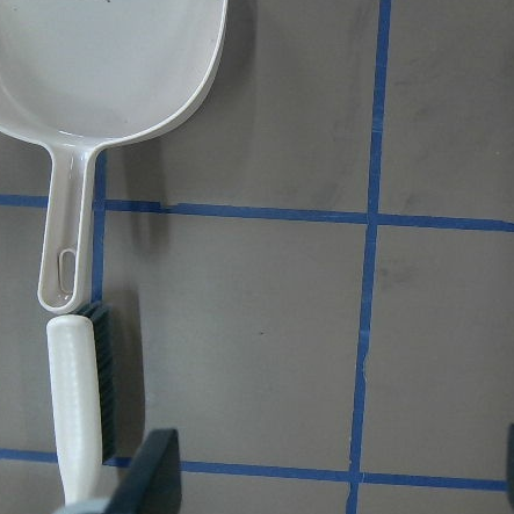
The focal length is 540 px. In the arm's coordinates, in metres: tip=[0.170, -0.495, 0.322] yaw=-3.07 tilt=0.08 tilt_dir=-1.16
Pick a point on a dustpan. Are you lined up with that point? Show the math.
Dustpan: pixel (80, 60)
Spot straight below the gripper: (325, 303)
Gap right in the picture ≈ -0.213 m
Gap up in the picture ≈ 0.219 m
Picture right, in the arm's axes = (cos(yaw), sin(yaw)) = (cos(-3.07), sin(-3.07)) = (-0.997, -0.072)
Picture up, in the arm's axes = (-sin(yaw), cos(yaw)) = (0.072, -0.997)
Move = gap right × picture right + gap up × picture up = -0.213 × (-0.997, -0.072) + 0.219 × (0.072, -0.997) = (0.228, -0.203) m
New position = tip + move = (0.170, -0.495) + (0.228, -0.203) = (0.398, -0.698) m
Distance to move = √(0.228² + (-0.203)²) = 0.305 m
Lined up (within 0.02 m)? 0.305 ≥ 0.02, so no
